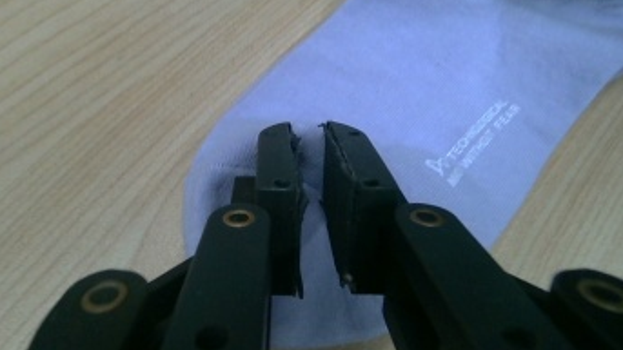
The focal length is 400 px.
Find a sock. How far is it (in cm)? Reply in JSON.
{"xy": [460, 66], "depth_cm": 12.6}
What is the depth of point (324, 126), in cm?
10.2
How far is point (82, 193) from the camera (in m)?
0.12
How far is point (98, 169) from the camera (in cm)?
12.1
